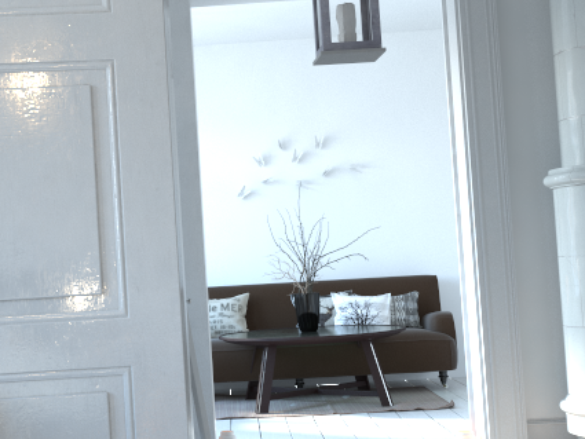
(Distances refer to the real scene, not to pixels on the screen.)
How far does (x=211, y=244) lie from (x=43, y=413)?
7.16 metres

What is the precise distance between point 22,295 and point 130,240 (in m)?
0.28

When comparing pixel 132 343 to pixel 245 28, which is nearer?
pixel 132 343

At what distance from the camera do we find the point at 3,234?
276cm

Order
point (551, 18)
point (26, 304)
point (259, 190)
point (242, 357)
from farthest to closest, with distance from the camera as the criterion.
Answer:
point (259, 190) → point (242, 357) → point (551, 18) → point (26, 304)

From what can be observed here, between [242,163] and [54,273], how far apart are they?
7198 mm

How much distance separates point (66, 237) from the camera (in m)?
2.80

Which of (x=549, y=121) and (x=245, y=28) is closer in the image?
(x=549, y=121)

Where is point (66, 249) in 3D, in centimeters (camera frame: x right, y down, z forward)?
(-52, 7, 279)

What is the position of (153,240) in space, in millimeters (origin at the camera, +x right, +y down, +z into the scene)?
(-325, 48, 2836)

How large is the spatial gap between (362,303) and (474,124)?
3611 millimetres

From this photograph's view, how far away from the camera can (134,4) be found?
285 cm

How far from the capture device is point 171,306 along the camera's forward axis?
2.84 metres

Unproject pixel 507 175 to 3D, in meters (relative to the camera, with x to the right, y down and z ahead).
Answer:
(1.01, -0.21, 5.98)

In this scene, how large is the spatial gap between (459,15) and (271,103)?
4.08 meters

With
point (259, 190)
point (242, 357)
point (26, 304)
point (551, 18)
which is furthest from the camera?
point (259, 190)

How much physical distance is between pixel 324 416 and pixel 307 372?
1071 millimetres

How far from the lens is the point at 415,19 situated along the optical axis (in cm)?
963

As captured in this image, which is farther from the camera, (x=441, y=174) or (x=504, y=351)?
(x=441, y=174)

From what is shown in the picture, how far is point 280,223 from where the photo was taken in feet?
32.7

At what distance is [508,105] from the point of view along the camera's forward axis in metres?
6.05

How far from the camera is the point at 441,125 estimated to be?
1005 cm

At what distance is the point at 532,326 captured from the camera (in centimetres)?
601
